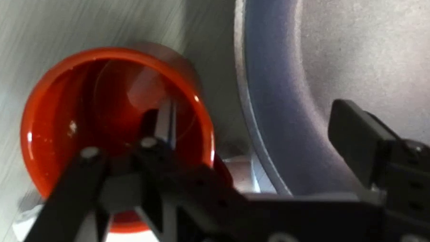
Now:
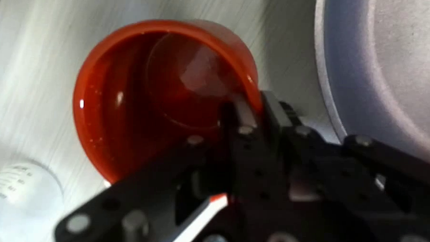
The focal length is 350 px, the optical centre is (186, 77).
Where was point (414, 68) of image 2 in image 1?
[344, 85]
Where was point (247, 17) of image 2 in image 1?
[169, 32]
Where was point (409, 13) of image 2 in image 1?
[336, 26]
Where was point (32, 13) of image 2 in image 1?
out of view
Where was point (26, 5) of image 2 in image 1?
out of view
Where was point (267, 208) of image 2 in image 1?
on the gripper
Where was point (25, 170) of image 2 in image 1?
out of view
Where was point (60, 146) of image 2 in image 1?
out of view
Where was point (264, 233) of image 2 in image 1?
on the gripper
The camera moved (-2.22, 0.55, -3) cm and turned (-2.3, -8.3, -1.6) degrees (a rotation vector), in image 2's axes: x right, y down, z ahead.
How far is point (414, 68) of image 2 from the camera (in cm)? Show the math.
Match in image 1: (344, 85)
Lens distortion: small
Corrected for the turn = (344, 85) rotated by (2.3, 8.3, 1.6) degrees = (410, 77)
Disparity in y = 77 - 68 = 9 px, too small to triangulate
Estimated depth ≈ 23.9 cm
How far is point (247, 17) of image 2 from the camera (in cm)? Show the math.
Match in image 1: (169, 32)
Lens distortion: small
Corrected for the turn = (169, 32) rotated by (2.3, 8.3, 1.6) degrees = (221, 18)
Disparity in x = 221 - 247 = -26 px
Pixels from centre = 221 - 186 = 35 px
Depth = (focal length * move right - pixels from centre * move ahead) / disparity = (350 * (-2.22) - 35 * (-3)) / (-26) = (-777 - (-105)) / (-26) = -672 / (-26) = 25.8 cm
